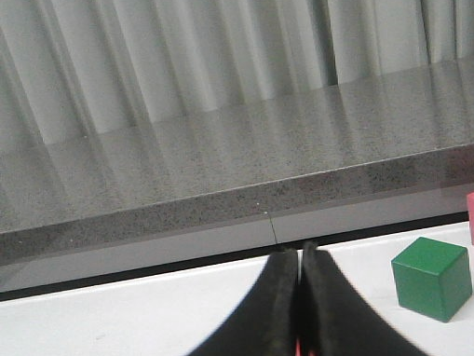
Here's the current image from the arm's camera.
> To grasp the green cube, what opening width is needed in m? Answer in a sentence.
It measures about 0.074 meters.
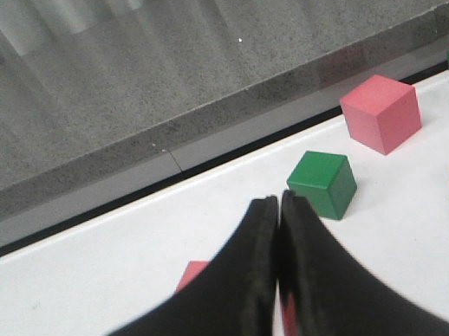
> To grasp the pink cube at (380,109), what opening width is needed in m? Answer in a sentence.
It measures about 0.093 meters.
